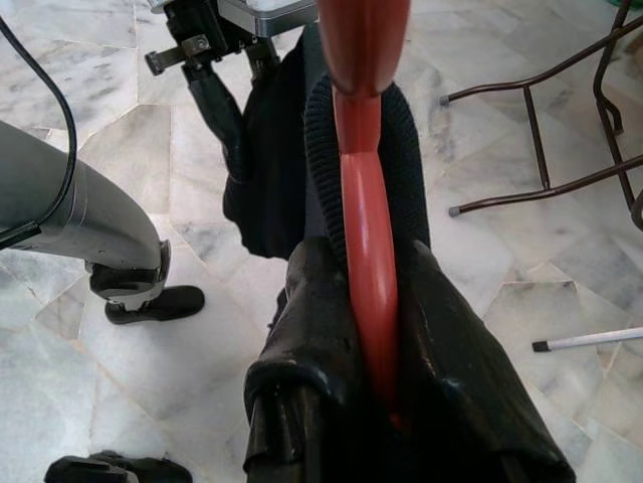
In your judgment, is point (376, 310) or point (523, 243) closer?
point (376, 310)

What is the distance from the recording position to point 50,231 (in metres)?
0.319

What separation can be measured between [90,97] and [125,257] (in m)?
0.832

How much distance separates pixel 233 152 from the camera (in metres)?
0.274

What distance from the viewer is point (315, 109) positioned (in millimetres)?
91

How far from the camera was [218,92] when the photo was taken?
0.256 metres

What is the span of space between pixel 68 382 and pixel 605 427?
112.5cm

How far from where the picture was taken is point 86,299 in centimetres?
83.3

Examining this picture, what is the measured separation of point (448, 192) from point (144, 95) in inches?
34.07

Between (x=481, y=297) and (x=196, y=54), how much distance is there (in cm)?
91.2

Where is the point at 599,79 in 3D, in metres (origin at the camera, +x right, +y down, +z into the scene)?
(0.786, -0.432, 1.139)

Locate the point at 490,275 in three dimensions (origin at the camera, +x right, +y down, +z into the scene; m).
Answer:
(0.426, 0.103, 1.012)

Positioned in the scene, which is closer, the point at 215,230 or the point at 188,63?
the point at 188,63

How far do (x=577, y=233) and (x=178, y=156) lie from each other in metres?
1.088

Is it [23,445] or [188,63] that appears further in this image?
[23,445]

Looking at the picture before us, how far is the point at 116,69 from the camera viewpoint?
111.9 cm

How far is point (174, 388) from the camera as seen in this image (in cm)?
78.1

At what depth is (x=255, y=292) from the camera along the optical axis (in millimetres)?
896

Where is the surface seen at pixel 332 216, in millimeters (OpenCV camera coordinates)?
(2, -4, 87)

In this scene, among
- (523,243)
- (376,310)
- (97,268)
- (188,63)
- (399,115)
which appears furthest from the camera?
(523,243)

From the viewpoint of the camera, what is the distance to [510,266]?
3.386 feet

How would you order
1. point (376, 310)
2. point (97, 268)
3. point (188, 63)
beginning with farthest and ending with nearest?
point (97, 268) → point (188, 63) → point (376, 310)

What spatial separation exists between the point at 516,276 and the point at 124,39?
126.9 cm
